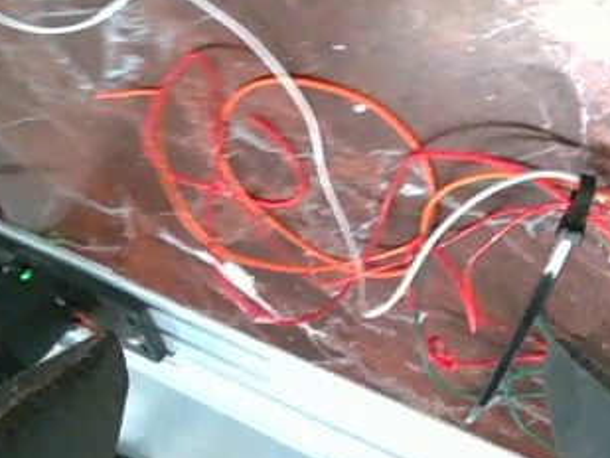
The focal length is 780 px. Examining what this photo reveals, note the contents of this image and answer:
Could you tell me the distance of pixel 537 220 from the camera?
0.870 feet

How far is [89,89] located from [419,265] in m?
0.175

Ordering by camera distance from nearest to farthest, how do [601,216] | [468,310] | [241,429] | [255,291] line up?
[601,216] → [468,310] → [255,291] → [241,429]

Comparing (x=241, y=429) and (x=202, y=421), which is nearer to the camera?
(x=241, y=429)

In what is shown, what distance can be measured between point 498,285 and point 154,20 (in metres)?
0.169

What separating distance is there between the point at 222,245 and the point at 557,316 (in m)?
0.182

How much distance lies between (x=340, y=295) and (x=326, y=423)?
15.5 cm

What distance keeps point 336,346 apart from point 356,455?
123 mm

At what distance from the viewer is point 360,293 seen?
366 mm

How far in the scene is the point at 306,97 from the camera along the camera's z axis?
11.28 inches

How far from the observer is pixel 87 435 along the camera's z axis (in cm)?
13.2

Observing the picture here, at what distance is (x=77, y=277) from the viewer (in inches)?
21.65

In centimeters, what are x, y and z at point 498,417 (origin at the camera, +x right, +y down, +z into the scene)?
(9.6, 9.4, 37.8)

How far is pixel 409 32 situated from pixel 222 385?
364mm

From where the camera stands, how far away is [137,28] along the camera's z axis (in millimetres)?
314

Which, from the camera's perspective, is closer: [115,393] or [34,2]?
[115,393]

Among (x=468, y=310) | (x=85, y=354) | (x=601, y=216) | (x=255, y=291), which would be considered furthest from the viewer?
(x=255, y=291)

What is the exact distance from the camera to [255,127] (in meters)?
0.317

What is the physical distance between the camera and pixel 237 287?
17.04 inches

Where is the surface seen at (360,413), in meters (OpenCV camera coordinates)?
(0.034, 0.111, 0.463)

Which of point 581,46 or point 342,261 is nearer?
point 581,46

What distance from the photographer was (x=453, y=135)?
0.849 ft

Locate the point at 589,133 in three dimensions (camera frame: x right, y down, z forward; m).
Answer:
(0.084, -0.028, 0.227)
